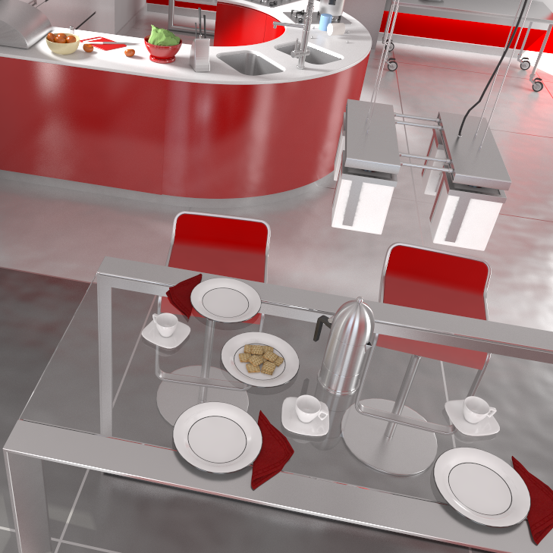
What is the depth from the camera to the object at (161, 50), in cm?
406.9
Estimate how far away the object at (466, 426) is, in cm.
172.4
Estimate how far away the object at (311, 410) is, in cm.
166.8
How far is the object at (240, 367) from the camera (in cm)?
184.1
